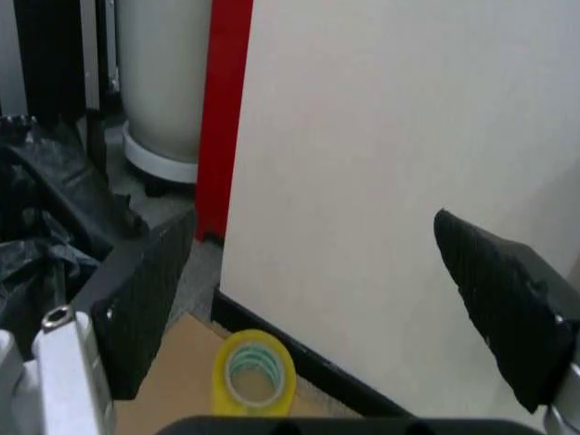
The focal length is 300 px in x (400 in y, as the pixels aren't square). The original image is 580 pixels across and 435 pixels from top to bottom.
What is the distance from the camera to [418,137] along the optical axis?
0.393 metres

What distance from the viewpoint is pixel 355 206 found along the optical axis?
17.68 inches

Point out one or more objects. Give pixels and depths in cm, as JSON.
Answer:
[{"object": "tape roll", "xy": [253, 371], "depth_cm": 48.1}]

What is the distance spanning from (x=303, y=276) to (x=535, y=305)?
0.442 metres

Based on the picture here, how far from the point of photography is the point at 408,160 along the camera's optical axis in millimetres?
404

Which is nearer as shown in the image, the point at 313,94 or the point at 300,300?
the point at 313,94

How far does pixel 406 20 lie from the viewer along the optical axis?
365 millimetres

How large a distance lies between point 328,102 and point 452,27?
0.536 feet

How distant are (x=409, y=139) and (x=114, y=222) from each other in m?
0.521

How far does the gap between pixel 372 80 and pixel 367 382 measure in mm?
374

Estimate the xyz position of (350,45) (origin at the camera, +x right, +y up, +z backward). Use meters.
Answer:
(0.080, 0.171, -0.397)

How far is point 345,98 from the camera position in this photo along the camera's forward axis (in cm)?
41.7

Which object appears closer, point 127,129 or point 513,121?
point 513,121

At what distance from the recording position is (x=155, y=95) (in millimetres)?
756

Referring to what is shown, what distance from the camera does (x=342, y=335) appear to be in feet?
1.687

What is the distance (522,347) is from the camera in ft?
0.275

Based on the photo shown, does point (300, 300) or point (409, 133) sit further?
point (300, 300)

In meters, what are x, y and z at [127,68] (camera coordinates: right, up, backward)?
(-0.418, 0.288, -0.768)
